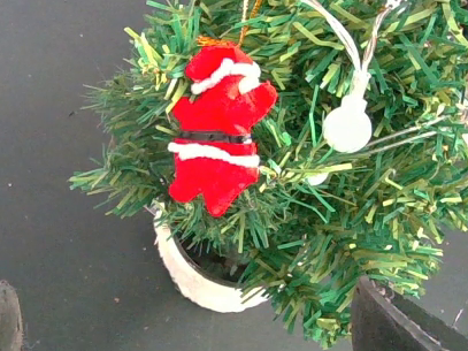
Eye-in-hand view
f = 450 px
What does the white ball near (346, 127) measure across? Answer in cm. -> About 1.5 centimeters.
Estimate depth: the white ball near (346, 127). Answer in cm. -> 14.4 centimeters from the camera.
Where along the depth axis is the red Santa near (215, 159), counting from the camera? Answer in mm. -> Close to 149 millimeters.
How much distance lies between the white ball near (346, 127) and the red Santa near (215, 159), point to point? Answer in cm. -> Estimated: 4.3 centimeters.
